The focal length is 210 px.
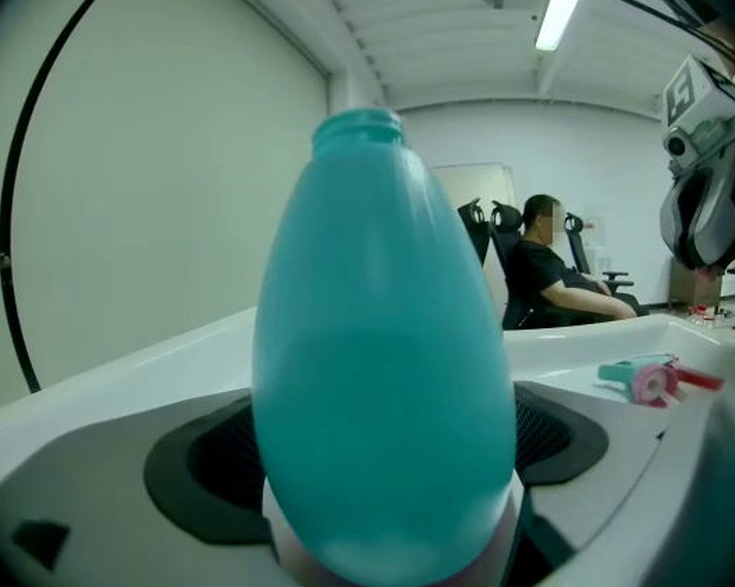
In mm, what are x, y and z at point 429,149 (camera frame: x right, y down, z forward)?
(703, -1695, 2085)

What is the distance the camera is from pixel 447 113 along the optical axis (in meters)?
1.913

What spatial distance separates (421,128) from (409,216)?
2.878 meters

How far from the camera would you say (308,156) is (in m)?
1.325

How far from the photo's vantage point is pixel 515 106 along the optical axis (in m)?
1.587

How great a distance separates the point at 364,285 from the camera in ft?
0.191

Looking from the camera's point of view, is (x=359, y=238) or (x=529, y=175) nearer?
(x=359, y=238)

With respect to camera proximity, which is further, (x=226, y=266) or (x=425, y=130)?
(x=425, y=130)

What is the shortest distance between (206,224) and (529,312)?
1.527m

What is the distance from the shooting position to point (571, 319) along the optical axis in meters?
0.679

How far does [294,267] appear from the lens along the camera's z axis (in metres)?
0.063

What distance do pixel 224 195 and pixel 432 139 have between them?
2319 mm

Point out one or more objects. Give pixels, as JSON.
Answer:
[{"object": "bottle", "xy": [384, 358]}]

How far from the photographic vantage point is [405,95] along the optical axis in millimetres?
1942

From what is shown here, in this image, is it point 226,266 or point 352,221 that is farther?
point 226,266

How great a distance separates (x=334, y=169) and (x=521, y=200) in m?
2.607

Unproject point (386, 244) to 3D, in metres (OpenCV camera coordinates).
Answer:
(0.005, -0.014, 0.058)

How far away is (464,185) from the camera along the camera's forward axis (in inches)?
70.08
